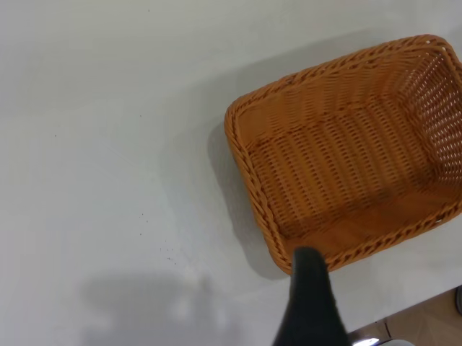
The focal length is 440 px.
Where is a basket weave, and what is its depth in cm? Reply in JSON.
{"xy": [347, 145], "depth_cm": 56.3}
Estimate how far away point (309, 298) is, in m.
0.10
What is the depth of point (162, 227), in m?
0.51
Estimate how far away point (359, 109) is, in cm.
57.9
